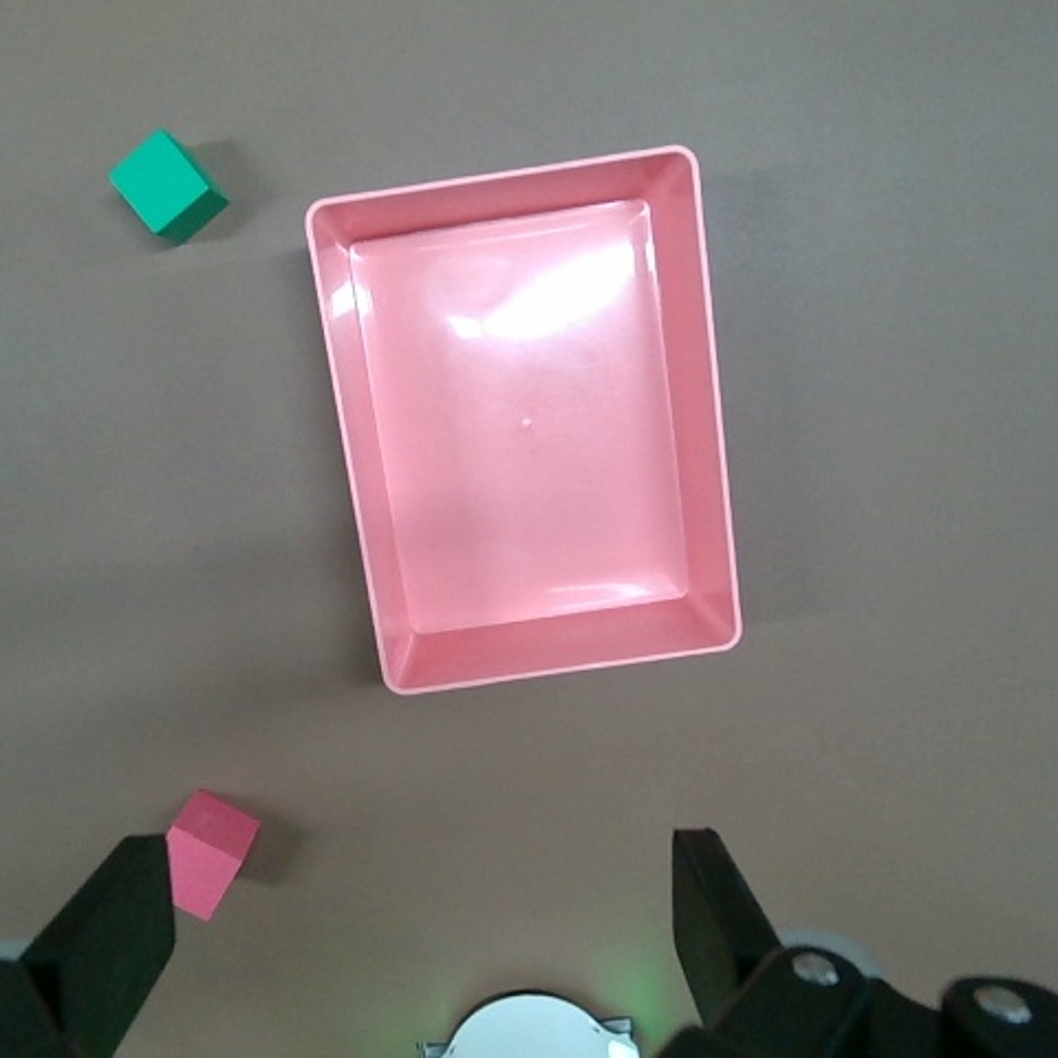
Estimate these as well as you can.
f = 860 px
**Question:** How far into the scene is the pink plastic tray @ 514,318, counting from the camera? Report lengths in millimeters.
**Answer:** Close to 620 millimeters.

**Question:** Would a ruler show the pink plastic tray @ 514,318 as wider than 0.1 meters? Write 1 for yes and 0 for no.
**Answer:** 1

